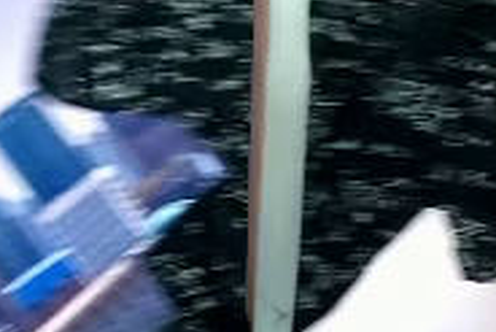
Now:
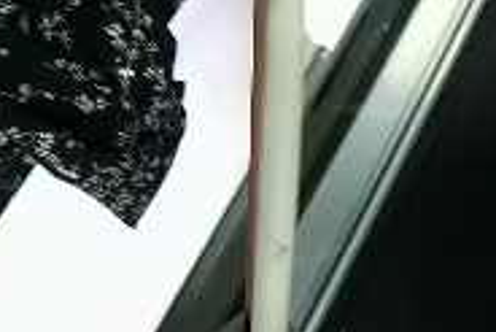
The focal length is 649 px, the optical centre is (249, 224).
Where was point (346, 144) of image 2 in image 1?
out of view
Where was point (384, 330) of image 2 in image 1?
out of view
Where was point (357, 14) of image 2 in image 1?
out of view
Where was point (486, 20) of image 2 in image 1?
out of view
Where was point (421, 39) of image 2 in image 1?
out of view
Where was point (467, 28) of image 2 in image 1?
out of view
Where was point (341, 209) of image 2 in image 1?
out of view
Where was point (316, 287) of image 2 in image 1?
out of view
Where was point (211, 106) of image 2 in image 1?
out of view
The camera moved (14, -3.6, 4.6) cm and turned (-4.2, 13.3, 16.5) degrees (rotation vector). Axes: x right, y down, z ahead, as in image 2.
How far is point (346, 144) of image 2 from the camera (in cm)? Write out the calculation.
In image 1: out of view, so can't triangulate
Depth by eye ≈ 40.3 cm
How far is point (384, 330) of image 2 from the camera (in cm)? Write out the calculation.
In image 1: out of view, so can't triangulate
Depth by eye ≈ 36.7 cm
